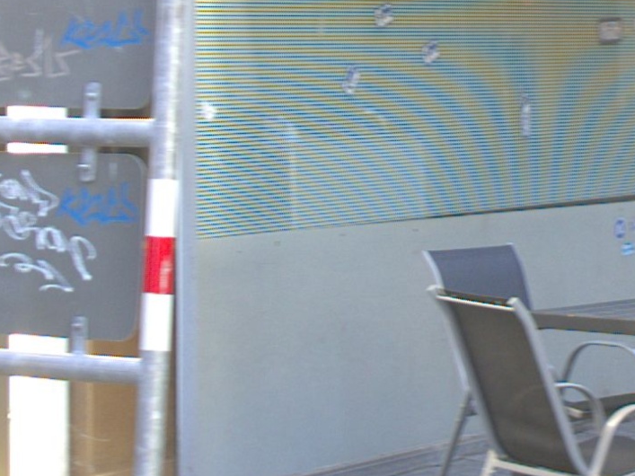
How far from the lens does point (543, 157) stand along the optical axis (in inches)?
471

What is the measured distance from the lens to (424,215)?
36.7 feet

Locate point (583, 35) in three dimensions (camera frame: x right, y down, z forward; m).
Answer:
(1.06, -0.80, 12.21)

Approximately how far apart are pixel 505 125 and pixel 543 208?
1.55 ft

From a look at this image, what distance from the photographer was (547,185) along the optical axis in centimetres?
1201

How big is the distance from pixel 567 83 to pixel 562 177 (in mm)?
372

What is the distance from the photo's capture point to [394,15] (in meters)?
11.0

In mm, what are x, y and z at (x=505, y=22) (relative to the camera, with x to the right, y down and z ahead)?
(713, -811, 11670)

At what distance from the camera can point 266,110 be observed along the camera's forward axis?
10.3 metres

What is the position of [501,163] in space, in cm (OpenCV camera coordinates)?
(70, -28, 1171)

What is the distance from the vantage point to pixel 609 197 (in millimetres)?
12542

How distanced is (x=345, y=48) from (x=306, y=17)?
0.26 metres

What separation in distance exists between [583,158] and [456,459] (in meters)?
1.47

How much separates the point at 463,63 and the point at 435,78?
238 mm

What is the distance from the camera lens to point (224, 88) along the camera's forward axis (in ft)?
33.4

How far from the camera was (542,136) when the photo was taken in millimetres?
11950

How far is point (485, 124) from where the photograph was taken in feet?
38.0
